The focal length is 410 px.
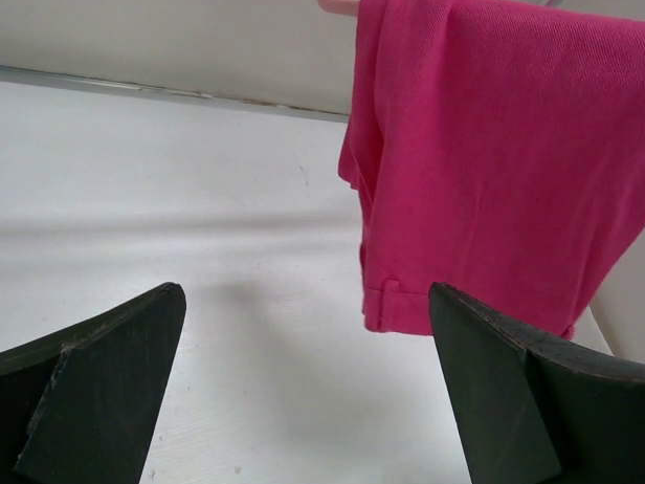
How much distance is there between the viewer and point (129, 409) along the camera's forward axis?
4.23 inches

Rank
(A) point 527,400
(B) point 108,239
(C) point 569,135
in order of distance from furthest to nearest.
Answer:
(B) point 108,239 → (C) point 569,135 → (A) point 527,400

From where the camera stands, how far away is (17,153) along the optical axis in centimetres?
49.8

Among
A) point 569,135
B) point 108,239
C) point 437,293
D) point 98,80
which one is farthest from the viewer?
point 98,80

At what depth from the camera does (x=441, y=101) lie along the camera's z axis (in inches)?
11.52

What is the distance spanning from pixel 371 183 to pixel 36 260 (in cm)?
38.6

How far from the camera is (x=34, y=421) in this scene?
0.236 feet

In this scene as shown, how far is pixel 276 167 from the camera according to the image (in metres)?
0.688

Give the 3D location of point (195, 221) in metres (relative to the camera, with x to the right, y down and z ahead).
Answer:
(-0.177, -0.028, 0.569)

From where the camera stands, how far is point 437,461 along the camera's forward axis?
0.571 metres

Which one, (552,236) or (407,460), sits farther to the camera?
(407,460)

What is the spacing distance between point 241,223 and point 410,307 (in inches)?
13.44

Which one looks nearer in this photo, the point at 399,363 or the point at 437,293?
the point at 437,293

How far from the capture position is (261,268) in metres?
0.584

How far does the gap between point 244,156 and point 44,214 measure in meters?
0.294

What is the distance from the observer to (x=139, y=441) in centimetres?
11.3

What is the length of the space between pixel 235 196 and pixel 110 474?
544mm

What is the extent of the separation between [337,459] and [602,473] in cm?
50.4

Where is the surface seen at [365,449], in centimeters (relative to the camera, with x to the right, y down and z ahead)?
(5.7, 27.2, 53.0)

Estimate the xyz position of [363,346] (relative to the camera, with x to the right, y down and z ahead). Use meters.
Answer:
(0.061, 0.154, 0.603)

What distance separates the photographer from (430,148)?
30.3 cm

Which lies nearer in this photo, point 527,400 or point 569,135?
point 527,400

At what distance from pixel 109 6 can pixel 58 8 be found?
5.9 cm
